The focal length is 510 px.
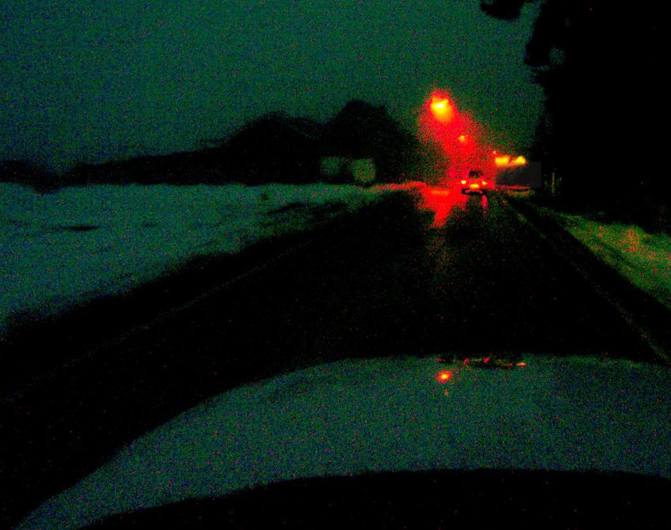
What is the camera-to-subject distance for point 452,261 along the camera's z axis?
7816 millimetres

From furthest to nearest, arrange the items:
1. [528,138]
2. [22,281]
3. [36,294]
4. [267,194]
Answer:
[528,138], [267,194], [22,281], [36,294]

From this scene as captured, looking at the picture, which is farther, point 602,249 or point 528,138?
point 528,138

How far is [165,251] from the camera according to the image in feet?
35.2

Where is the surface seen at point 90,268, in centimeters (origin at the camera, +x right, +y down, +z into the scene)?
(-354, -8, 935)

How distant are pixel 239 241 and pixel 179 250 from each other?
1394 millimetres

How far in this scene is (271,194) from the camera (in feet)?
39.8

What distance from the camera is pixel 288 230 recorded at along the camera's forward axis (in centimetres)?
1197

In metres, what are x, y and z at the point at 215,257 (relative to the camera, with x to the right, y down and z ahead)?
(-1.69, -0.19, 8.86)

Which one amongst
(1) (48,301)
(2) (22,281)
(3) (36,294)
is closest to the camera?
(1) (48,301)

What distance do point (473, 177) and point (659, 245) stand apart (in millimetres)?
22728

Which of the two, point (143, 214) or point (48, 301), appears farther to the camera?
point (143, 214)

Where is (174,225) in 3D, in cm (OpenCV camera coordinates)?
(-391, -115, 1505)

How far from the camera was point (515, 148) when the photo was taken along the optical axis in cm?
2941

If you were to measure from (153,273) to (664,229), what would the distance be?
8.05m

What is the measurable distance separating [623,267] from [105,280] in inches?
294

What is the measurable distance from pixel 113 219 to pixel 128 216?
0.40 meters

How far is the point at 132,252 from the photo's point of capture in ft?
35.9

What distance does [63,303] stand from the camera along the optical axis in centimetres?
666

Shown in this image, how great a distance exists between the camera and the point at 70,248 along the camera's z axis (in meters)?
11.6

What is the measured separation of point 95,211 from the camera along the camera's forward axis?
2117 centimetres

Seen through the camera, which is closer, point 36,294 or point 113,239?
point 36,294

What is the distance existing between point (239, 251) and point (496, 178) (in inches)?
952
